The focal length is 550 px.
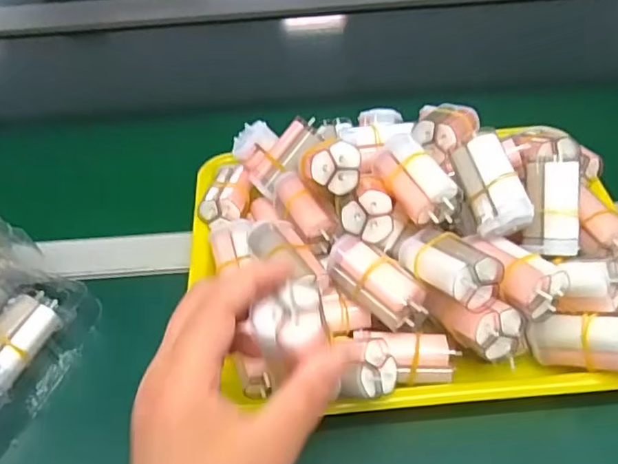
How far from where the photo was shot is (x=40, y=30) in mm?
1499

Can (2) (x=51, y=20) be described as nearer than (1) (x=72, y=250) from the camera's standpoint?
No

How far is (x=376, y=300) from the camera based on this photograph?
34.7 cm

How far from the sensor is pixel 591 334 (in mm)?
338

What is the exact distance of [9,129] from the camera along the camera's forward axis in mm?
1653

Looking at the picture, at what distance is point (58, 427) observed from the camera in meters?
0.39

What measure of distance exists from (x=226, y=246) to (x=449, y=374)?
187 mm

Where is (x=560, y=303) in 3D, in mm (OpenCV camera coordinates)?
(161, 46, 353)

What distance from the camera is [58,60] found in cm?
160.1

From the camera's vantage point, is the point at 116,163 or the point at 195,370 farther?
the point at 116,163

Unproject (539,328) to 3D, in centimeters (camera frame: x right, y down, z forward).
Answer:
(15.0, 6.3, 36.0)

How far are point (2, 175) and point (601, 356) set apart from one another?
181.5 centimetres

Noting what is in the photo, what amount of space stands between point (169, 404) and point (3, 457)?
8.20 inches

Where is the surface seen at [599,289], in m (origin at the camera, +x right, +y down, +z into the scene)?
(0.174, 0.035, 0.332)

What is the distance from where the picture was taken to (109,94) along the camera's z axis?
5.714 ft

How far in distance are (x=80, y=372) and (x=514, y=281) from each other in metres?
0.31

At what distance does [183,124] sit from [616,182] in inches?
62.80

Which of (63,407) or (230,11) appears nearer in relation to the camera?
(63,407)

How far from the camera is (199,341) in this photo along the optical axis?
0.768ft

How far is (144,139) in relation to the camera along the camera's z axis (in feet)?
6.17

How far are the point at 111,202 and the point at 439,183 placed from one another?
1736mm

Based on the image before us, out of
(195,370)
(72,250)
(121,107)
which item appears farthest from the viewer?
(121,107)

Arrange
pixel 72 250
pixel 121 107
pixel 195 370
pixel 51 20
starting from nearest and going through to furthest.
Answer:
pixel 195 370 < pixel 72 250 < pixel 51 20 < pixel 121 107
